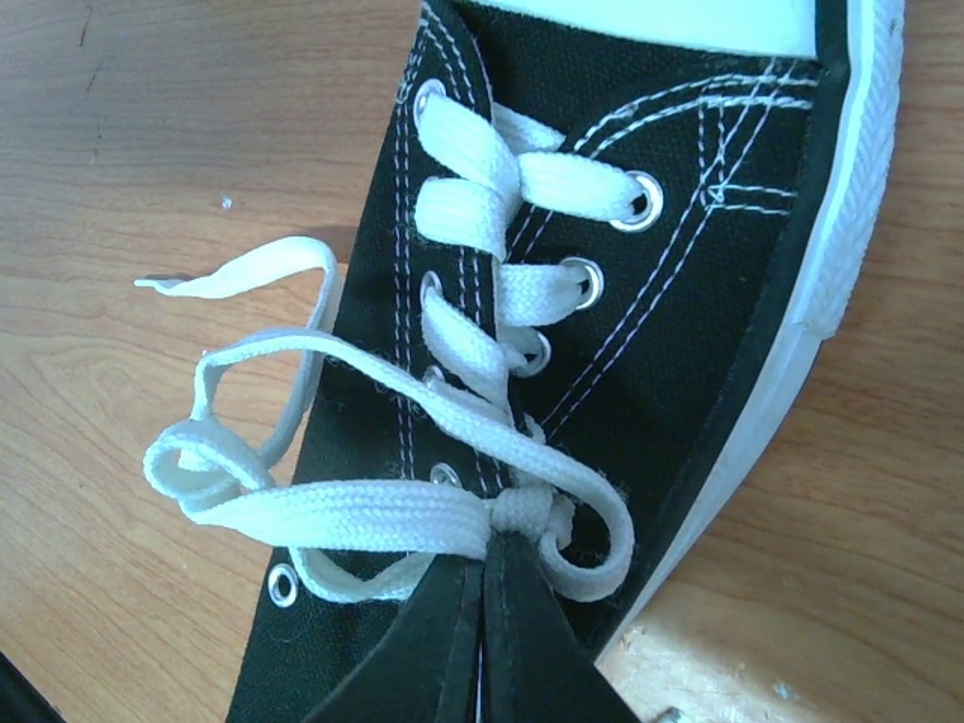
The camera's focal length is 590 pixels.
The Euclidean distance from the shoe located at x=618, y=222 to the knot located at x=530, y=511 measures 4.7 cm.
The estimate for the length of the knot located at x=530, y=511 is 1.3 cm.
